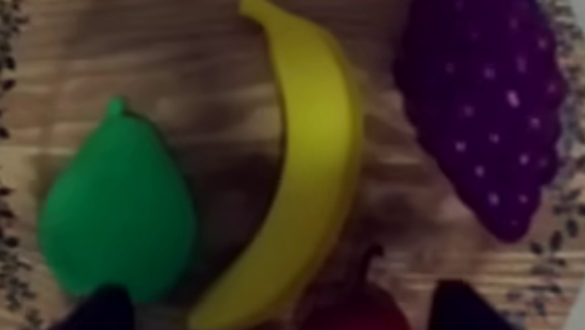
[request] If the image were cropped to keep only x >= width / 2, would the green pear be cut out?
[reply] yes
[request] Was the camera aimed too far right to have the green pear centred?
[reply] yes
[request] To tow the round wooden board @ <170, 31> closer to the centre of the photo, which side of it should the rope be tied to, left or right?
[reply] right
